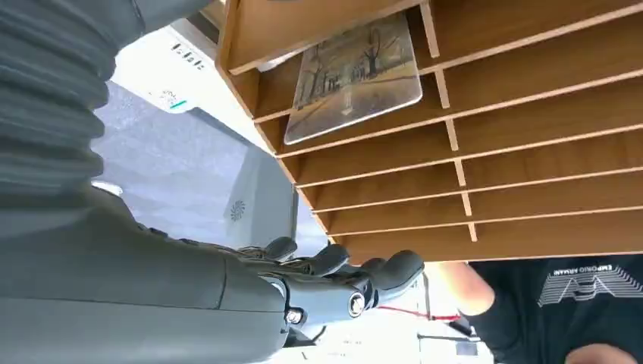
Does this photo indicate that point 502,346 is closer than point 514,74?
No

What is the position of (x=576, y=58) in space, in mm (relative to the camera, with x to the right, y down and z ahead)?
(100, -49, 128)

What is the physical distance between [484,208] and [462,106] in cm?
7.6

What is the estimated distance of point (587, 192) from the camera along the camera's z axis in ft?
0.56

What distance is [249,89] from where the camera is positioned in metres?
0.17

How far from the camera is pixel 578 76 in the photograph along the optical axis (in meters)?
0.12

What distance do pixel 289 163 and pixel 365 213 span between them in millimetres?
65

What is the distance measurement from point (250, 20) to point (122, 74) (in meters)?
0.12

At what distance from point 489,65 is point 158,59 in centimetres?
19.3

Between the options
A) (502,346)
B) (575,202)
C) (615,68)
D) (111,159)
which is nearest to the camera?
(615,68)

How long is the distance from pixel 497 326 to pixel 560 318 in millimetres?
143

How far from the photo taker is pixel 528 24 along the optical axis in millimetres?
117

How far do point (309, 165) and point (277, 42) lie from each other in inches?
3.02

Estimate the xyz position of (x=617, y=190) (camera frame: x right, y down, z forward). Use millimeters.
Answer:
(151, 3, 165)

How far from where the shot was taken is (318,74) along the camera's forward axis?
0.14 m

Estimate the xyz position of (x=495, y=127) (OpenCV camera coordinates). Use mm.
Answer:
(82, -27, 155)

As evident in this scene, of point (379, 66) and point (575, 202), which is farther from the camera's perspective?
point (575, 202)

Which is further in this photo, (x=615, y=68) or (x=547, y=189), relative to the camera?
(x=547, y=189)

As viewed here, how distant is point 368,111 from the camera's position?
11.1cm

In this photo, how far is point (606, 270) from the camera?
0.70 m

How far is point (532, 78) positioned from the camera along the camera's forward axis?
5.21 inches

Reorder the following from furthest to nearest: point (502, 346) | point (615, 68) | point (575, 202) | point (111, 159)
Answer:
point (111, 159), point (502, 346), point (575, 202), point (615, 68)

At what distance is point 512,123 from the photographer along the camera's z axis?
5.98 inches
